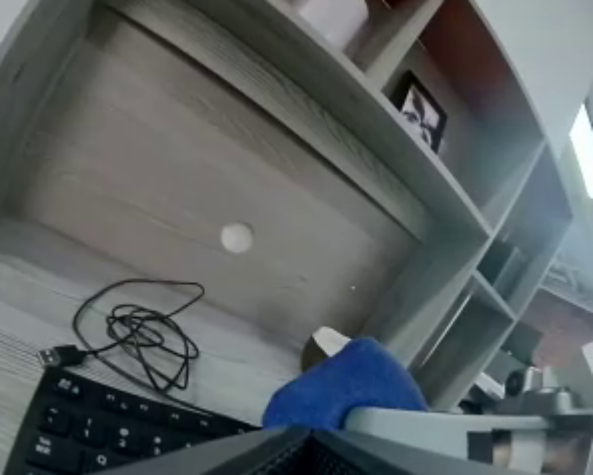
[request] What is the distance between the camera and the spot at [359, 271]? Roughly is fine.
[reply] The camera is 53 centimeters from the spot at [359, 271].
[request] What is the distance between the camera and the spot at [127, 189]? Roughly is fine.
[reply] The camera is 37 centimeters from the spot at [127, 189].
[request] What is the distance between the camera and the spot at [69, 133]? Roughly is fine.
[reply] The camera is 33 centimeters from the spot at [69, 133].
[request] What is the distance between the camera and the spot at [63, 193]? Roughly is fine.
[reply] The camera is 34 centimeters from the spot at [63, 193].
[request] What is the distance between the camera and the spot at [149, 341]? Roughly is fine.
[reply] The camera is 25 centimeters from the spot at [149, 341].
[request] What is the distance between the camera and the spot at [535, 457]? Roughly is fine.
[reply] The camera is 10 centimeters from the spot at [535, 457].
